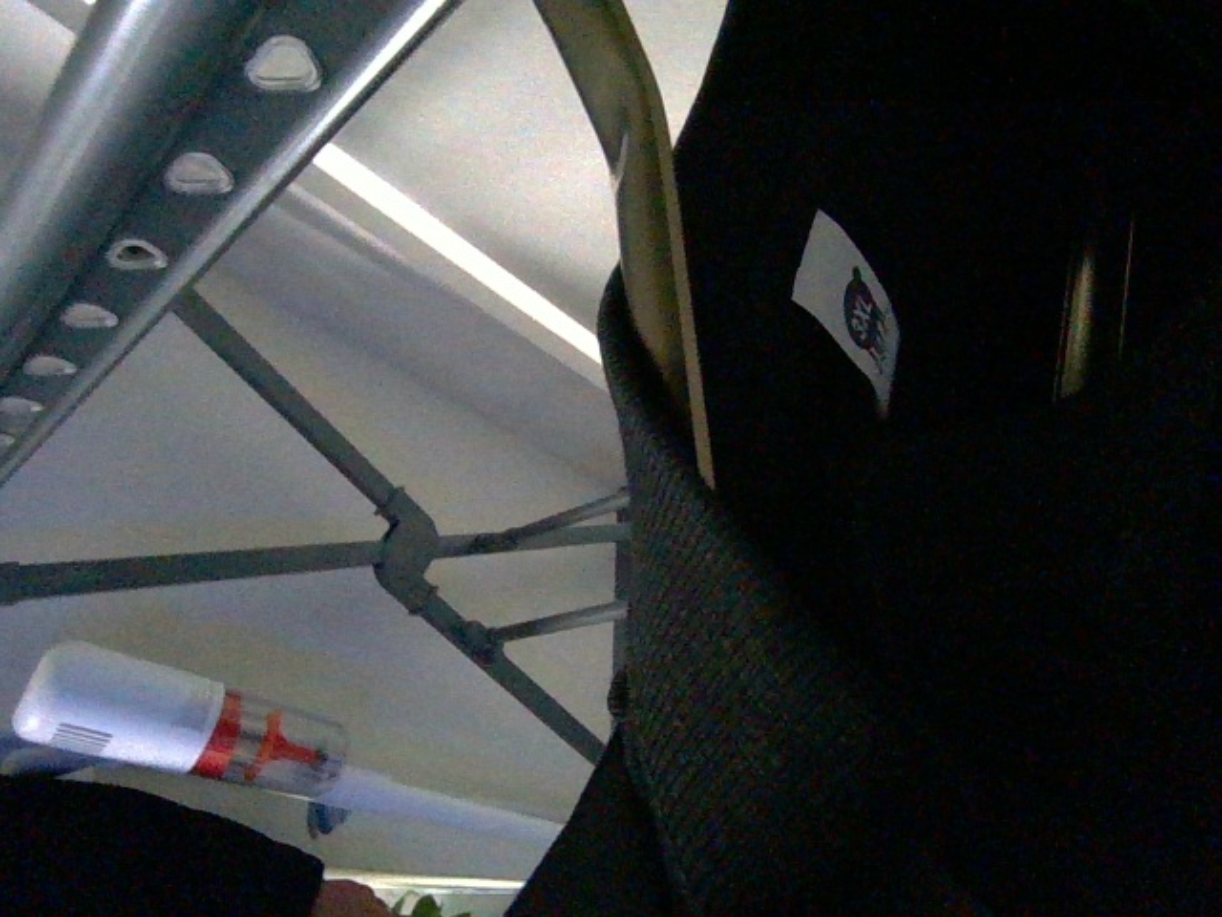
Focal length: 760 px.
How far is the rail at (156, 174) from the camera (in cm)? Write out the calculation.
True span ~ 6.8 cm
Edges: (60, 83), (229, 243)
Span in the image = sqrt((229 - 60)**2 + (243 - 83)**2) = 233 px
Distance from the camera = focal length * true span / span in the image = 760 * 6.8 / 233 = 22.2 cm
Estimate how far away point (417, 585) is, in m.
1.117
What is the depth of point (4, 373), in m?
0.301
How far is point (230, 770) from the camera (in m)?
0.810
